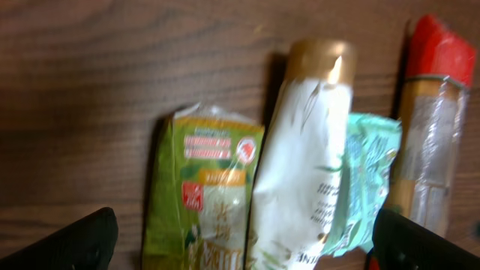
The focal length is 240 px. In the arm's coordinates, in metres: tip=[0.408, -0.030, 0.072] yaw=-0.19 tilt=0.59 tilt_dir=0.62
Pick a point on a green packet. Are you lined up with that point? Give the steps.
Green packet: at (211, 142)
Going straight down, the gripper lands at: (210, 197)
Offset right in the image ≈ 0.001 m
Offset up in the image ≈ 0.029 m
Image right, in the arm's axes = (cos(yaw), sin(yaw)) = (cos(-0.19), sin(-0.19)) = (0.982, -0.189)
Image up, in the arm's axes = (-sin(yaw), cos(yaw)) = (0.189, 0.982)
Move = offset right × image right + offset up × image up = 0.001 × (0.982, -0.189) + 0.029 × (0.189, 0.982) = (0.006, 0.028) m
Target = tip + move = (0.408, -0.030) + (0.006, 0.028) = (0.414, -0.002) m
Length of the move = √(0.006² + 0.028²) = 0.029 m
Lined up (within 0.02 m)? 0.029 ≥ 0.02, so no
